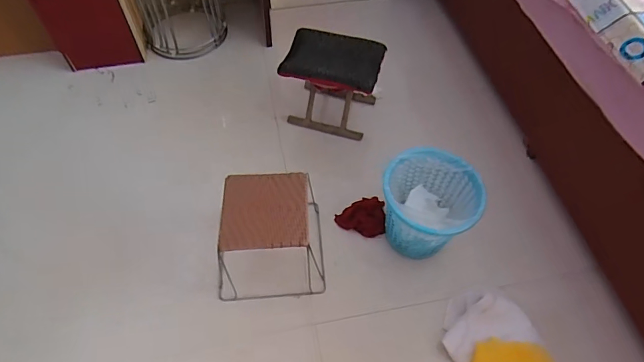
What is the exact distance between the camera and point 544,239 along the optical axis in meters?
1.40

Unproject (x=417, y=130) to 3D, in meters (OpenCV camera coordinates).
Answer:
(0.472, -0.251, 2.065)

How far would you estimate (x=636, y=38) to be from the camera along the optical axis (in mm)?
968

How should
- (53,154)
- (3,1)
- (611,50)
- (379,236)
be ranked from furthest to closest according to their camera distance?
(3,1)
(53,154)
(379,236)
(611,50)

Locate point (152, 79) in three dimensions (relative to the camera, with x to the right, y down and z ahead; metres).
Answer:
(-0.700, -0.420, 1.728)

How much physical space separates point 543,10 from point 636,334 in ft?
3.10

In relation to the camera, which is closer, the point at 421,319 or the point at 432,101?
the point at 421,319

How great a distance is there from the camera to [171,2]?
188.1cm

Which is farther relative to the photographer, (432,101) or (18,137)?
(432,101)

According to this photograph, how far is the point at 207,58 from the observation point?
183.7 cm

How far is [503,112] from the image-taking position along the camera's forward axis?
1.60m

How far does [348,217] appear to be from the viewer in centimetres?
133.0

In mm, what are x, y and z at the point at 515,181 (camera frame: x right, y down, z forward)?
(692, 1, 1491)

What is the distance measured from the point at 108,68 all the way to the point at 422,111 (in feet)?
4.65

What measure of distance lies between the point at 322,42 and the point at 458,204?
2.300ft

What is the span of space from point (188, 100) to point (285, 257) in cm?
83.3

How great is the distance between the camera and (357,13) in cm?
206.7

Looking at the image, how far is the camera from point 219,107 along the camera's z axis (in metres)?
1.66

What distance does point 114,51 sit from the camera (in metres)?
1.69

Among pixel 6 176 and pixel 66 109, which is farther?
pixel 66 109

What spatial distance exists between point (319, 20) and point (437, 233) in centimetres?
136.4

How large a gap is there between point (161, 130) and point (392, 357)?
111.2 cm

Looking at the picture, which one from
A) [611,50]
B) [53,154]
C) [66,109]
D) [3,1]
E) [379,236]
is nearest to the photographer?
[611,50]
